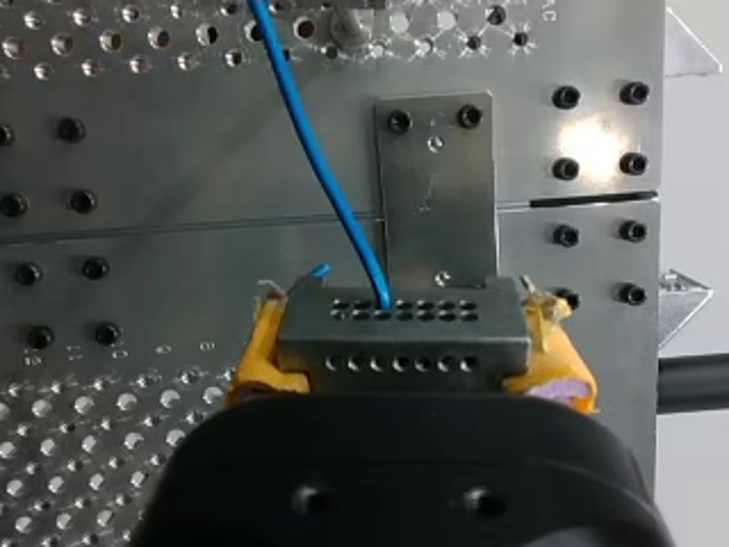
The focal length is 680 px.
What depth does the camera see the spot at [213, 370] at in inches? around 12.8in
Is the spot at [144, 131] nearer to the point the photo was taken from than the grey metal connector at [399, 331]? no
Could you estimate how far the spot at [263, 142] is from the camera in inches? around 11.8in
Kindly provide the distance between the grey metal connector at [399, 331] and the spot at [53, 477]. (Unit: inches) around 11.1in
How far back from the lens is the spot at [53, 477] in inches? around 13.3in
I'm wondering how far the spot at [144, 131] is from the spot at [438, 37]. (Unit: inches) around 5.2in
